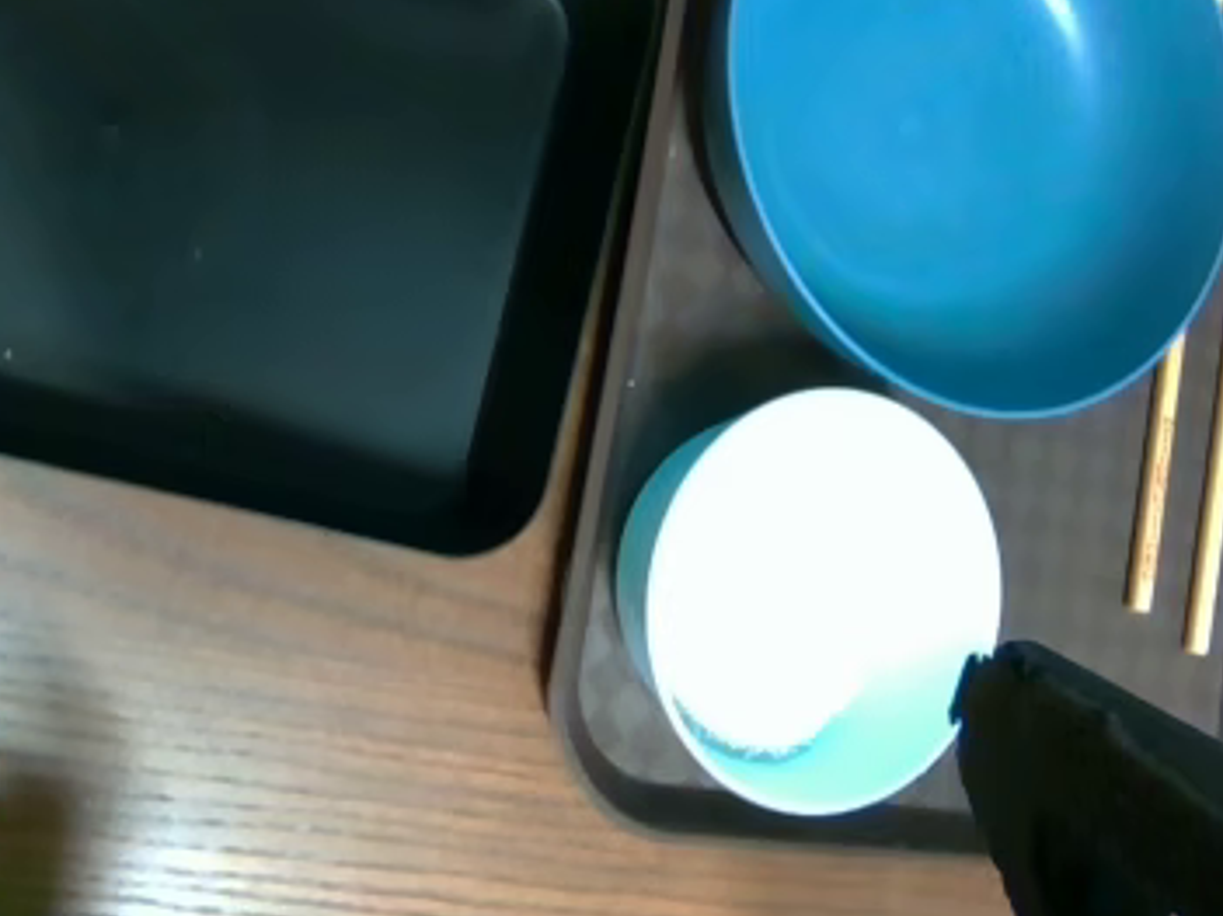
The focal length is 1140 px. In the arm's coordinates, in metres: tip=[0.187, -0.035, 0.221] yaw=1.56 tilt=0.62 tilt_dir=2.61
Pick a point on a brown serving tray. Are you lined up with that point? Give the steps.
Brown serving tray: pixel (712, 353)
Spot straight below the gripper: (181, 491)
Offset right in the picture ≈ 0.168 m
Offset up in the picture ≈ 0.040 m
Picture right, in the arm's axes = (cos(yaw), sin(yaw)) = (cos(1.56), sin(1.56)) = (0.011, 1.000)
Picture up, in the arm's axes = (-sin(yaw), cos(yaw)) = (-1.000, 0.011)
Move = offset right * picture right + offset up * picture up = 0.168 * (0.011, 1.000) + 0.040 * (-1.000, 0.011) = (-0.038, 0.168) m
Target = tip + move = (0.187, -0.035) + (-0.038, 0.168) = (0.149, 0.133) m
Length of the move = sqrt((-0.038)^2 + 0.168^2) = 0.172 m
Lined up (within 0.02 m)? 0.172 >= 0.02, so no
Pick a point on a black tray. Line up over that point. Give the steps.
Black tray: pixel (8, 92)
Spot straight below the gripper: (181, 491)
Offset right in the picture ≈ -0.047 m
Offset up in the picture ≈ 0.105 m
Picture right, in the arm's axes = (cos(yaw), sin(yaw)) = (cos(1.56), sin(1.56)) = (0.011, 1.000)
Picture up, in the arm's axes = (-sin(yaw), cos(yaw)) = (-1.000, 0.011)
Move = offset right * picture right + offset up * picture up = -0.047 * (0.011, 1.000) + 0.105 * (-1.000, 0.011) = (-0.106, -0.046) m
Target = tip + move = (0.187, -0.035) + (-0.106, -0.046) = (0.081, -0.081) m
Length of the move = sqrt((-0.106)^2 + (-0.046)^2) = 0.116 m
Lined up before moving (within 0.02 m)? 0.116 >= 0.02, so no
